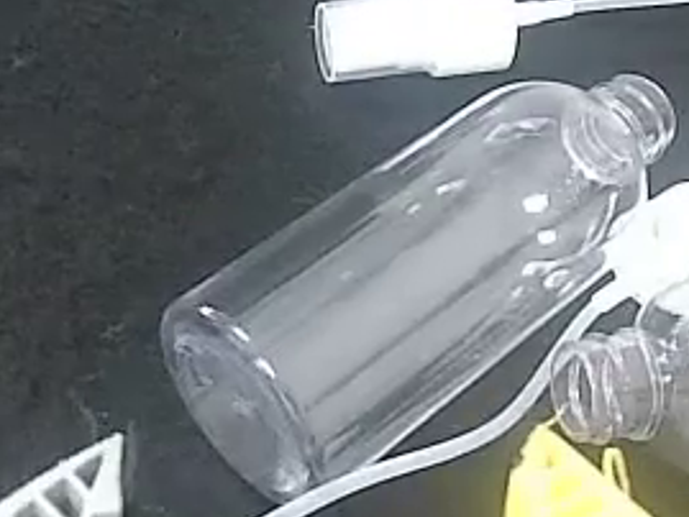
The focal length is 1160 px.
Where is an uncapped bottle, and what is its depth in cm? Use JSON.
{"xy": [411, 285], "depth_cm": 19.4}
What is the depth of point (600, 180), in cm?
21.6
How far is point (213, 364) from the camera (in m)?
0.191
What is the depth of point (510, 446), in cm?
21.6
